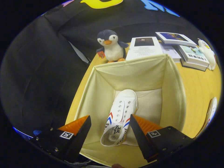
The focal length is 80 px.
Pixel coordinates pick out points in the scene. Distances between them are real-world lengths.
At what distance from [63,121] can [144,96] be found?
95.3cm

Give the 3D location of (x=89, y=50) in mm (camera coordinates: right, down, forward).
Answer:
(-268, -466, 816)

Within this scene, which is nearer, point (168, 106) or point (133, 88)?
point (168, 106)

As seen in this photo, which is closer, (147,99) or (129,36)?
(147,99)

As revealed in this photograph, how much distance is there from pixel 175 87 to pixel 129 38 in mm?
669

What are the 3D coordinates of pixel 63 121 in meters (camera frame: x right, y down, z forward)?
(-0.591, 0.518, 0.689)

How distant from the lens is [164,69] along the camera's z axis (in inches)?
6.36

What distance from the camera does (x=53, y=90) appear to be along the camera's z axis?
0.622 meters

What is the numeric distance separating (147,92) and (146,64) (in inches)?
5.87

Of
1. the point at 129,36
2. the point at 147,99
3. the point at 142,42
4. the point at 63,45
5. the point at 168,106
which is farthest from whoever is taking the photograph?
the point at 63,45

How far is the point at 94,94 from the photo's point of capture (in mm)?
209

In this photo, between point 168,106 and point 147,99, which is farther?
point 147,99

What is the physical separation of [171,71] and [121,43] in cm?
31.4

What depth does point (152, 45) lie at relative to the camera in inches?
12.40

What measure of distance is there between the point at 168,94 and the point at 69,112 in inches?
20.52

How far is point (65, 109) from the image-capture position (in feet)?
2.438

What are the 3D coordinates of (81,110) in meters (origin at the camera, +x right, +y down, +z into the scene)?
(-0.072, 0.072, 0.162)

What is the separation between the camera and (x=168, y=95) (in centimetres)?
15.9

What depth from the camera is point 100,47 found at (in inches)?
29.36

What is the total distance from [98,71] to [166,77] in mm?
198

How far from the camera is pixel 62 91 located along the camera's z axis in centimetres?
72.3

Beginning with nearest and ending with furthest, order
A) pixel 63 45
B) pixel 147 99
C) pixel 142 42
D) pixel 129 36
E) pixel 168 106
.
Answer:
pixel 168 106 < pixel 147 99 < pixel 142 42 < pixel 129 36 < pixel 63 45

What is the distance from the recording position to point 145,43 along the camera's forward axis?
1.127 ft
